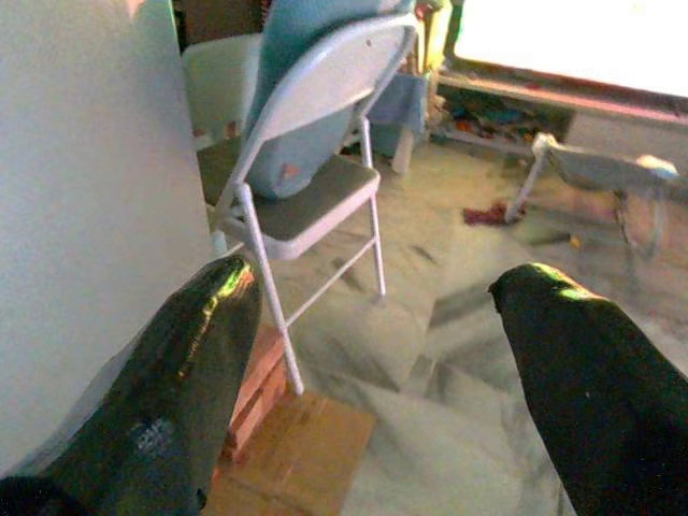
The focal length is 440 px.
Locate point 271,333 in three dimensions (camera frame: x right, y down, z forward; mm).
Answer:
(-144, 157, 883)

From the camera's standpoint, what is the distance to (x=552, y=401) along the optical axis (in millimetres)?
80

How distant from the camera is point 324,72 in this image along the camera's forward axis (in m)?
0.639

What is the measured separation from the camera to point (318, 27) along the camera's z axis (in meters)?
0.598

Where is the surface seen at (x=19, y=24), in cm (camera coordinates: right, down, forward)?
(-25.4, -18.3, 34.3)

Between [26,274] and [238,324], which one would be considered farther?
[26,274]

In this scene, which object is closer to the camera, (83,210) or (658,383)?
(658,383)

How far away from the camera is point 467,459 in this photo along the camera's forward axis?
35.63 inches

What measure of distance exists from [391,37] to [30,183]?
0.603 m

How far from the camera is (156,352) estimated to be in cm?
6.5

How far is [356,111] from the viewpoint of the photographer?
956 millimetres

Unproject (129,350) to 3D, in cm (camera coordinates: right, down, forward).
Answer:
(-3.2, 1.4, 6.6)

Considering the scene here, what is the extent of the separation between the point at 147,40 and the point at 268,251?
16.36 inches

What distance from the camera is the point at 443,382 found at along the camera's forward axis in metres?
1.050

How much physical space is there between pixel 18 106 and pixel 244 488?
74.5 centimetres

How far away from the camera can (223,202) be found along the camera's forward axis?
2.581ft

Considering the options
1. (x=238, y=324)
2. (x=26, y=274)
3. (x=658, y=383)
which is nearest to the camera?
(x=658, y=383)

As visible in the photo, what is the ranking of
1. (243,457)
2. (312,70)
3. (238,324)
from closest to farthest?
(238,324)
(312,70)
(243,457)

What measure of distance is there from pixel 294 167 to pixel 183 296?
0.796m

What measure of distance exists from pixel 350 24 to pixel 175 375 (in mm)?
657

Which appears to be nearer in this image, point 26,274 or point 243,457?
point 26,274

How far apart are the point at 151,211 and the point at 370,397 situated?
674 millimetres

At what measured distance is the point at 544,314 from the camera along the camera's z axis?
82 millimetres
